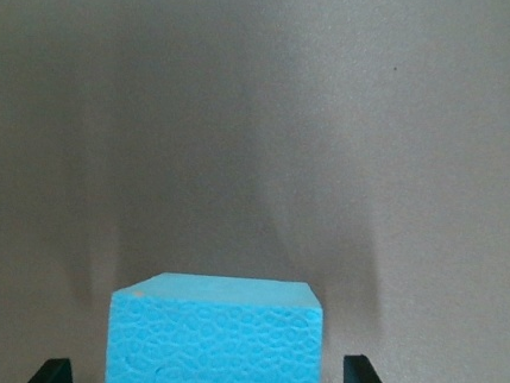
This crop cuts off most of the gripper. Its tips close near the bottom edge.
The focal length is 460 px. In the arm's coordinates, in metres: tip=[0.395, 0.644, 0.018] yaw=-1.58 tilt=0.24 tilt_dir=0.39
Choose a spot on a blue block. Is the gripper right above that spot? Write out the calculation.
Blue block: at (211, 380)
Going straight down, the gripper lands at: (209, 364)
Offset right in the picture ~ 0.007 m
Offset up in the picture ~ 0.007 m, ignoring height (the point only appears below the landing spot because of the viewpoint)
Picture right, in the arm's axes = (cos(yaw), sin(yaw)) = (cos(-1.58), sin(-1.58)) = (-0.009, -1.000)
Picture up, in the arm's axes = (-sin(yaw), cos(yaw)) = (1.000, -0.009)
Move = offset right * picture right + offset up * picture up = 0.007 * (-0.009, -1.000) + 0.007 * (1.000, -0.009) = (0.007, -0.007) m
Target = tip + move = (0.395, 0.644) + (0.007, -0.007) = (0.402, 0.637) m
Length of the move = sqrt(0.007**2 + (-0.007)**2) = 0.010 m
Lined up (within 0.02 m)? 0.010 < 0.02, so yes
